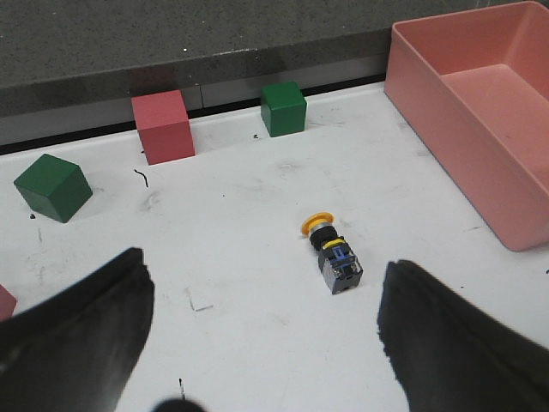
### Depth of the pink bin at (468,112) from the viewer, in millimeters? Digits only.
446

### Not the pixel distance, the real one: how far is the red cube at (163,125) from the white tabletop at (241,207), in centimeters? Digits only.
13

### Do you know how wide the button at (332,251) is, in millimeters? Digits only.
33

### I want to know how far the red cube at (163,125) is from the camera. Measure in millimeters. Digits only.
480

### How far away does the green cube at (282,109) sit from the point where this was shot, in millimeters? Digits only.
524

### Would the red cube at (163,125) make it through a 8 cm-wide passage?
yes

